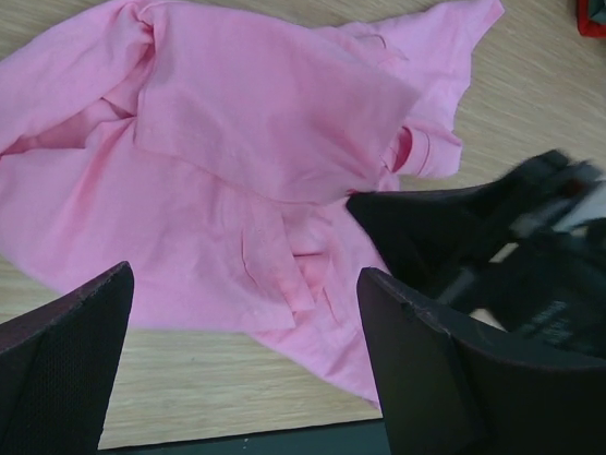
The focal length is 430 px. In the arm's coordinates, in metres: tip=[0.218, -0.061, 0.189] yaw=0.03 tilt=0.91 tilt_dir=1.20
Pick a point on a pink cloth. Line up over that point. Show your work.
Pink cloth: at (188, 141)
Where the gripper would land: (139, 230)
Gap right in the picture ≈ 0.026 m
Gap up in the picture ≈ 0.061 m
Picture right, in the arm's axes = (cos(yaw), sin(yaw)) = (cos(0.03), sin(0.03)) = (1.000, 0.030)
Picture up, in the arm's axes = (-sin(yaw), cos(yaw)) = (-0.030, 1.000)
Move = gap right × picture right + gap up × picture up = 0.026 × (1.000, 0.030) + 0.061 × (-0.030, 1.000) = (0.024, 0.062) m
New position = tip + move = (0.218, -0.061) + (0.024, 0.062) = (0.242, 0.001) m
Distance to move = √(0.024² + 0.062²) = 0.066 m
Lined up already (within 0.02 m)? 0.066 ≥ 0.02, so no
